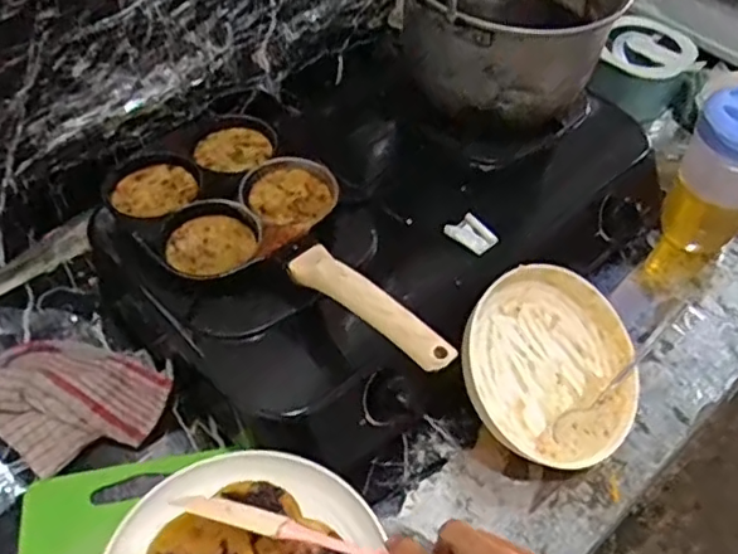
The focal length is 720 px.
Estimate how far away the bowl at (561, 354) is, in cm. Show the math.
Edge pixels: (549, 264), (549, 468)
Physical span ≈ 19.5 cm
Apparent span = 468 - 264 = 204 px
Distance = focal length * physical span / apparent span = 720 * 19.5 / 204 = 68.8 cm
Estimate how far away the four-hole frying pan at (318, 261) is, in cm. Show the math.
Edge pixels: (272, 159), (433, 371)
Physical span ≈ 23.1 cm
Apparent span = sqrt((433 - 272)^2 + (371 - 159)^2) = 266 px
Distance = focal length * physical span / apparent span = 720 * 23.1 / 266 = 62.5 cm
